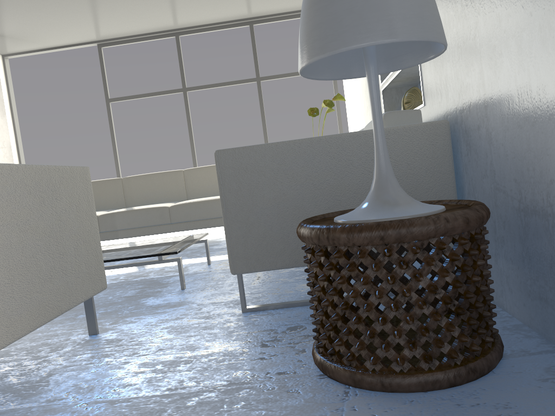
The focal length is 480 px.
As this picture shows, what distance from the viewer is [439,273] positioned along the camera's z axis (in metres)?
0.98

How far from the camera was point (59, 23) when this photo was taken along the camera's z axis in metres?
5.38

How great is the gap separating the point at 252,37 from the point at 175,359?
5.41m

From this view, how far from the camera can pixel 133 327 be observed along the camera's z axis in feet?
5.67

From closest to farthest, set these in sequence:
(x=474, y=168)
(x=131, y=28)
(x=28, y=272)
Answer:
(x=28, y=272)
(x=474, y=168)
(x=131, y=28)

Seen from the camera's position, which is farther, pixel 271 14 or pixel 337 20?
pixel 271 14

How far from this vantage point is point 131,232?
3748 millimetres

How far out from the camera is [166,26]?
19.5ft

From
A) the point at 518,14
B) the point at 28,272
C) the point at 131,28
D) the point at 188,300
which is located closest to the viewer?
the point at 518,14

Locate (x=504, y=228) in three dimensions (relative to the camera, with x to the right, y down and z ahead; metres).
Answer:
(0.63, 0.06, 1.33)

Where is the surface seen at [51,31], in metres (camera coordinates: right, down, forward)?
(-2.64, -2.06, 5.60)

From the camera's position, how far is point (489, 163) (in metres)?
1.38

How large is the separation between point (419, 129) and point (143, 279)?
176 cm

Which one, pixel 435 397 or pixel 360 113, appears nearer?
pixel 435 397

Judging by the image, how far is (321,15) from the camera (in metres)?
1.03

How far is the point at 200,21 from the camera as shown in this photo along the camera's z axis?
234 inches

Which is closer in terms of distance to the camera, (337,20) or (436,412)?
(436,412)

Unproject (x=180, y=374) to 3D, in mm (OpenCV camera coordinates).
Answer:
(-249, 428, 1239)

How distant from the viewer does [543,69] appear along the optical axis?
102cm

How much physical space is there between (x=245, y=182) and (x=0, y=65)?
19.5 ft

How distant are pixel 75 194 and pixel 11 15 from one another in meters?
4.50

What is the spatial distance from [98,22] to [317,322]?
5442 millimetres

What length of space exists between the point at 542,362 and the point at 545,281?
0.19 m
